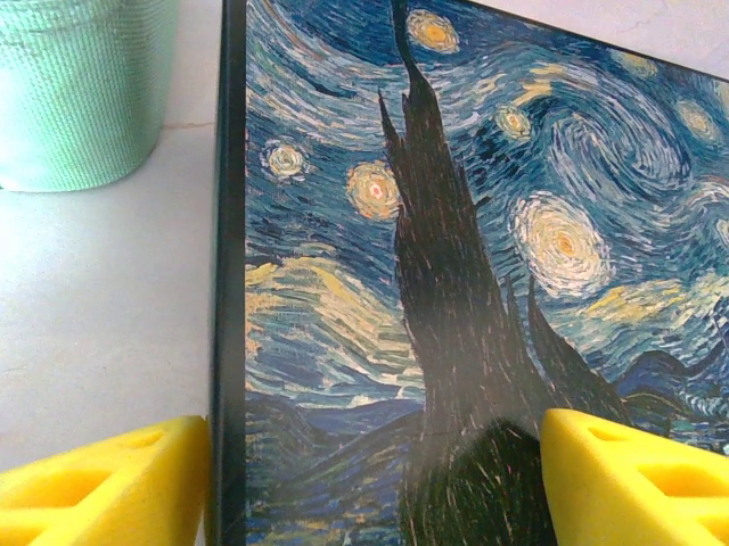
<question>Which of the spot at pixel (532, 529) and the spot at pixel (445, 191) is at the front, depth-wise?
a) the spot at pixel (445, 191) b) the spot at pixel (532, 529)</question>
<answer>b</answer>
<question>Which of the spot at pixel (214, 491) and the spot at pixel (497, 56) is at the front, depth-wise?
a) the spot at pixel (214, 491) b) the spot at pixel (497, 56)</question>
<answer>a</answer>
<question>Which of the spot at pixel (608, 254) and the spot at pixel (284, 174) is at the front, depth-wise?
a) the spot at pixel (284, 174) b) the spot at pixel (608, 254)</question>
<answer>a</answer>
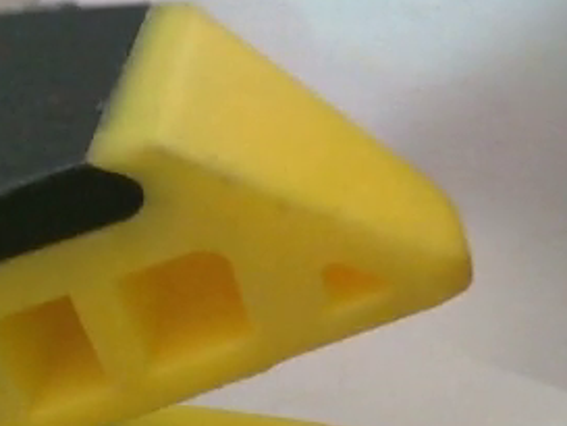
<question>Which of the spot at pixel (121, 92) and the spot at pixel (381, 416) is at the front, depth-wise?
a) the spot at pixel (121, 92) b) the spot at pixel (381, 416)</question>
<answer>a</answer>
<question>Which of the spot at pixel (424, 306) and the spot at pixel (383, 416) is at the front, depth-wise?
a) the spot at pixel (424, 306) b) the spot at pixel (383, 416)</question>
<answer>a</answer>
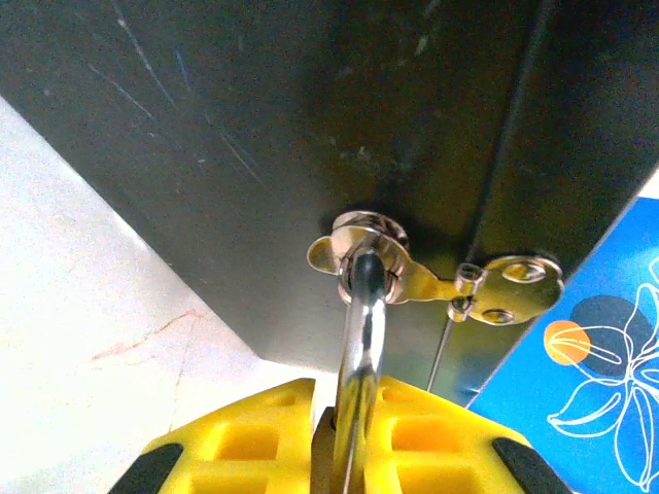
<question>Which of the spot at pixel (485, 98) and the spot at pixel (544, 400) is at the front, depth-wise?
a) the spot at pixel (544, 400) b) the spot at pixel (485, 98)</question>
<answer>b</answer>
<question>Which of the spot at pixel (100, 466) and the spot at pixel (560, 285) is at the front, depth-wise?
a) the spot at pixel (100, 466) b) the spot at pixel (560, 285)</question>
<answer>b</answer>
